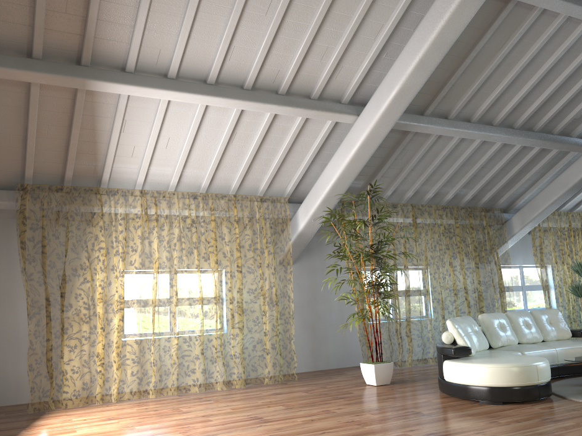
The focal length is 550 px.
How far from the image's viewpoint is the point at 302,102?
252 inches

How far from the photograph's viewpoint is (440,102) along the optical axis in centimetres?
725

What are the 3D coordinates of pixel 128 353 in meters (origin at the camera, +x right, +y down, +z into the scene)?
(-3.83, 3.19, 13.04)

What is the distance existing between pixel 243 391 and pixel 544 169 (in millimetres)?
6307

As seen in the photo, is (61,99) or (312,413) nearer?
(312,413)

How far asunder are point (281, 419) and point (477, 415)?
5.64ft

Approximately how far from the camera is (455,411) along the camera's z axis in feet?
16.2

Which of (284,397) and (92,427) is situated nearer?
(92,427)

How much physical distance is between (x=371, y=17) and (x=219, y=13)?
1.63m

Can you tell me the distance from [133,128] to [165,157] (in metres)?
0.64

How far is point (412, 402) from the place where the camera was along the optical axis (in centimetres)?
552

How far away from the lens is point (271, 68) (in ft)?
19.9

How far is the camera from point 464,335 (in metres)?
5.96

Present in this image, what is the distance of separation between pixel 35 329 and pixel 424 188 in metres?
10.3

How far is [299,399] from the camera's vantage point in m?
6.02

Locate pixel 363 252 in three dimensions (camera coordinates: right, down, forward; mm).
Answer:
(895, 431, 6834)

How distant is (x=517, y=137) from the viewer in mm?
7930

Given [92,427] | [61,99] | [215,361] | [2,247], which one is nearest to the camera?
[92,427]

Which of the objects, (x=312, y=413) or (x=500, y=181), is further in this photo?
(x=500, y=181)

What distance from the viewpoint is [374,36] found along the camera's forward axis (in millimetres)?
6050

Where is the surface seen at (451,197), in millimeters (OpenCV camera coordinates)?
(2714, -347, 9268)

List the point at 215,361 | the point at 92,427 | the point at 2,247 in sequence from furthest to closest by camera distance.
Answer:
the point at 215,361 → the point at 2,247 → the point at 92,427

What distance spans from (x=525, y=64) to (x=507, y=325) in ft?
10.9
